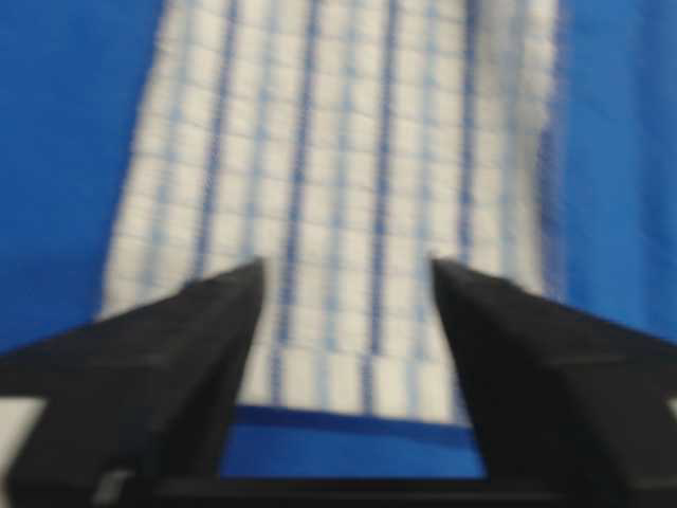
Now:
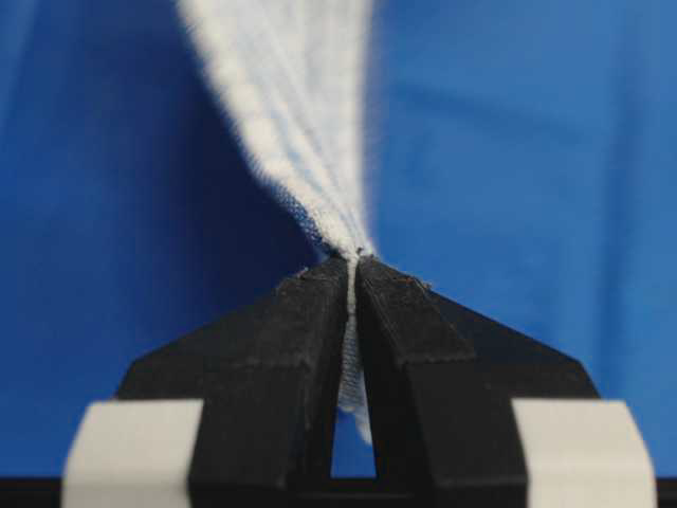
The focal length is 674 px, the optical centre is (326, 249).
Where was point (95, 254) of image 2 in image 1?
out of view
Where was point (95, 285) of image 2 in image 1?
out of view
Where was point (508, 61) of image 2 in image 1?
out of view
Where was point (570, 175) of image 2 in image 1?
[596, 72]
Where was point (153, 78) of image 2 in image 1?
out of view
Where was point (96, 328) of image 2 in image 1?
out of view
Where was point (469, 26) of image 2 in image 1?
out of view
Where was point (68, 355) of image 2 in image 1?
out of view
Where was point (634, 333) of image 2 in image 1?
out of view
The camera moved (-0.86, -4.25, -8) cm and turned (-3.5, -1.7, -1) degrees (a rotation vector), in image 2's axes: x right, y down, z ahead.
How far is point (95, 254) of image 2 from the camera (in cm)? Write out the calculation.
In image 1: out of view, so can't triangulate
Depth by eye ≈ 29.1 cm
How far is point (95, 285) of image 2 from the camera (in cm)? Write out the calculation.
In image 1: out of view, so can't triangulate
Depth by eye ≈ 28.9 cm
